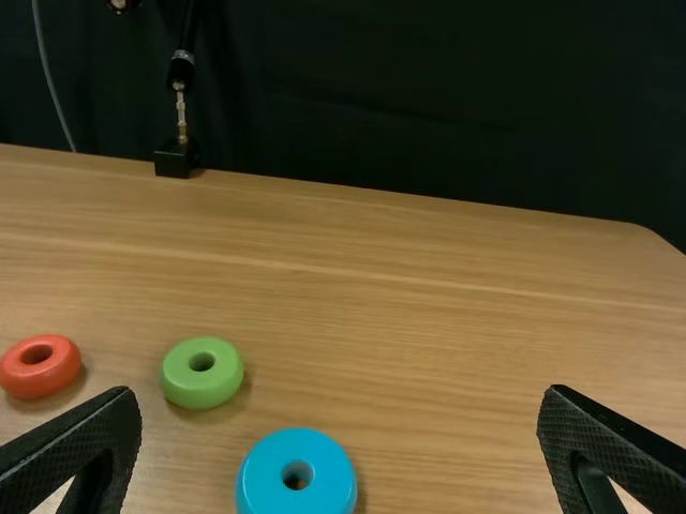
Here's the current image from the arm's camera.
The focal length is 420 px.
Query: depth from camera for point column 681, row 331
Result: I'd say 15.9 in.
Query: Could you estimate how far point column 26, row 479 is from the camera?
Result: Its depth is about 2.5 in.
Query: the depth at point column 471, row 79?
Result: Maybe 24.5 in.
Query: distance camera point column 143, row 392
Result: Its depth is about 10.7 in.
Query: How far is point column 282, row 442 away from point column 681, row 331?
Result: Roughly 16.1 in in a straight line.
